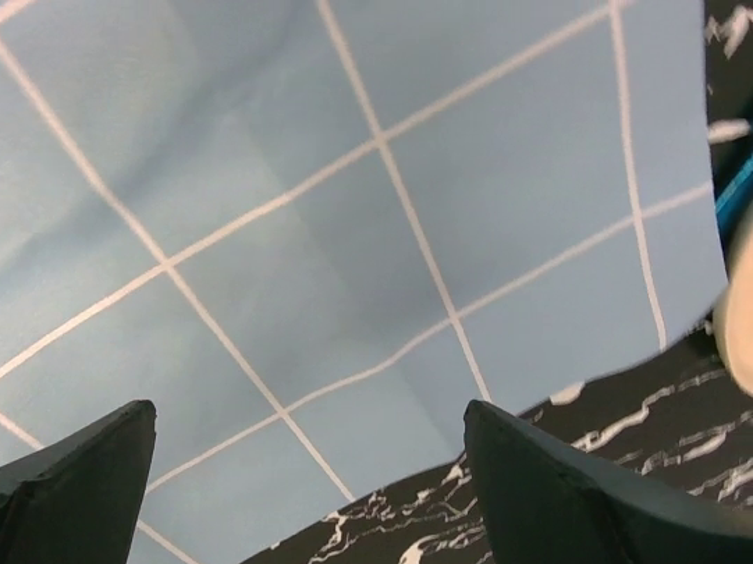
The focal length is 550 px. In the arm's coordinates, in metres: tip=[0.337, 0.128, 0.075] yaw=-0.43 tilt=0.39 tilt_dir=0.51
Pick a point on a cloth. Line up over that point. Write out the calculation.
Cloth: pixel (309, 226)
Going straight down, the gripper lands at: (266, 303)
Gap right in the picture ≈ 0.017 m
Gap up in the picture ≈ 0.029 m
Picture right, in the arm's axes = (cos(yaw), sin(yaw)) = (cos(-0.43), sin(-0.43)) = (0.909, -0.417)
Picture up, in the arm's axes = (-sin(yaw), cos(yaw)) = (0.417, 0.909)
Move = gap right * picture right + gap up * picture up = 0.017 * (0.909, -0.417) + 0.029 * (0.417, 0.909) = (0.028, 0.019) m
New position = tip + move = (0.337, 0.128) + (0.028, 0.019) = (0.365, 0.147) m
Length of the move = sqrt(0.028^2 + 0.019^2) = 0.034 m
Lined up to begin with (within 0.02 m)? 0.034 >= 0.02, so no
